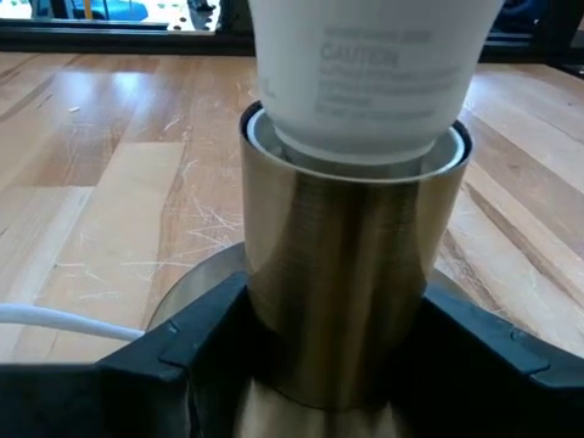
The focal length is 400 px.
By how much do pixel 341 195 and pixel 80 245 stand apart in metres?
0.140

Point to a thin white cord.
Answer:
(7,319)

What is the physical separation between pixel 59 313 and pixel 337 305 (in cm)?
10.4

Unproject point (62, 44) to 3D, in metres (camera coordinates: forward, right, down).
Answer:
(0.423, -0.253, -0.193)

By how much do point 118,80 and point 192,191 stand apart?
0.211 m

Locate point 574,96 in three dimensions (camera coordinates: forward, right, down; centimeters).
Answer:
(37.6, 26.5, -11.5)

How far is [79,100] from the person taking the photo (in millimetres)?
299

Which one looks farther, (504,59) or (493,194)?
(504,59)

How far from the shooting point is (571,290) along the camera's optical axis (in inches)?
6.10

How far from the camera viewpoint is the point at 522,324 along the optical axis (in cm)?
13.9

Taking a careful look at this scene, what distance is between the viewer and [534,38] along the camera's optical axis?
0.470 meters

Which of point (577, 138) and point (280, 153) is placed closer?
point (280, 153)

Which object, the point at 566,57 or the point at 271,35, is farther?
the point at 566,57

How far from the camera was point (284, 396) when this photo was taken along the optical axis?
0.096 m

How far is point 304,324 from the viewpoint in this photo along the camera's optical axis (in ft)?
0.261

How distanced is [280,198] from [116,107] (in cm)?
27.5

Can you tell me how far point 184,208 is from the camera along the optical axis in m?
0.187

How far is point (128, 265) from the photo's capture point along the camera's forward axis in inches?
6.00
